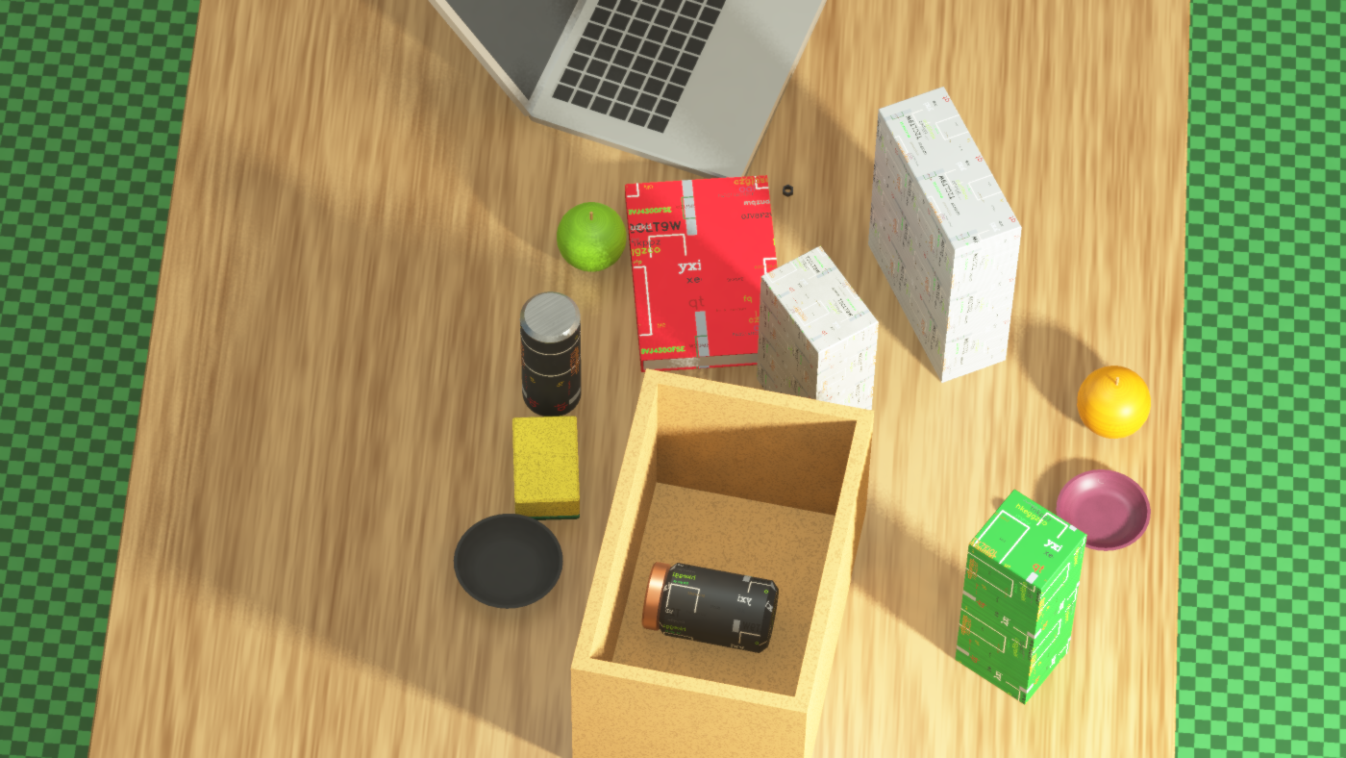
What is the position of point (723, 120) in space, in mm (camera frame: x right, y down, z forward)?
(47, -240, 4654)

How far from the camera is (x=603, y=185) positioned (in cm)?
462.9

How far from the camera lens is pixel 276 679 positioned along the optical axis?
14.283ft

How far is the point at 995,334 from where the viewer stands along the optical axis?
448.5cm

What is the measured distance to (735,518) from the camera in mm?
4439

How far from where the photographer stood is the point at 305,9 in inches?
186.29

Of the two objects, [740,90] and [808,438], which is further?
[740,90]

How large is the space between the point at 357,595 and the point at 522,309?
29.0cm

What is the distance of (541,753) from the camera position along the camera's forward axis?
14.166 ft

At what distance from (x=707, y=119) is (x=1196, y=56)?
1.208 m

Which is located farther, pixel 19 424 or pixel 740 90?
pixel 19 424

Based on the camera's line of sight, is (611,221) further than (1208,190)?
No

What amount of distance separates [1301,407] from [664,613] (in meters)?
1.343

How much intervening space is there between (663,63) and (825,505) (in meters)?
0.501

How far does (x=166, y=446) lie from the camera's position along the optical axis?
447.7 centimetres

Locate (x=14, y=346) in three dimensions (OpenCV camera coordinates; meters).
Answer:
(-0.721, -0.035, 5.495)

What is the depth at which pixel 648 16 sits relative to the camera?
4714 millimetres
